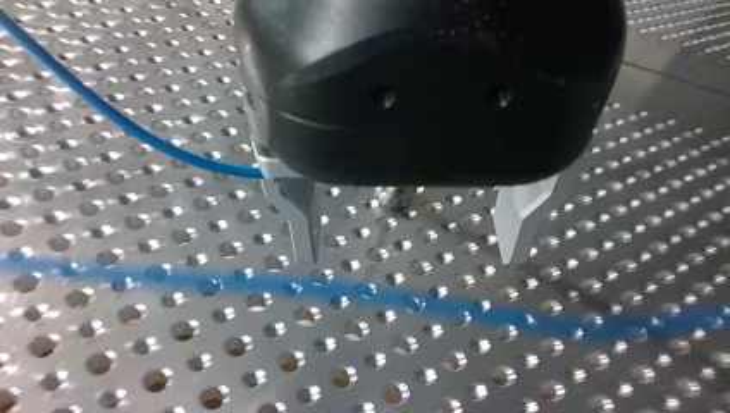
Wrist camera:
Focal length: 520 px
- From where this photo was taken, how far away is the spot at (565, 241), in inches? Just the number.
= 10.3
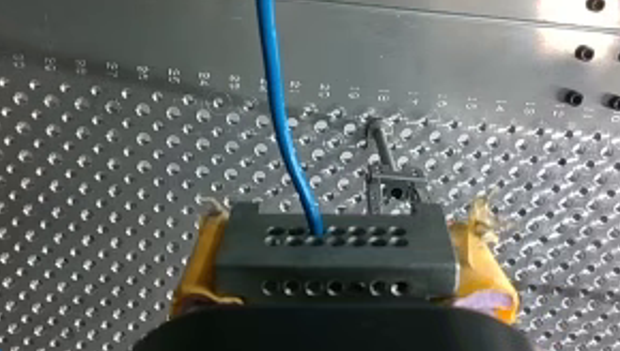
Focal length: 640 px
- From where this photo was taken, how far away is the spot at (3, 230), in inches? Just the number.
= 18.6
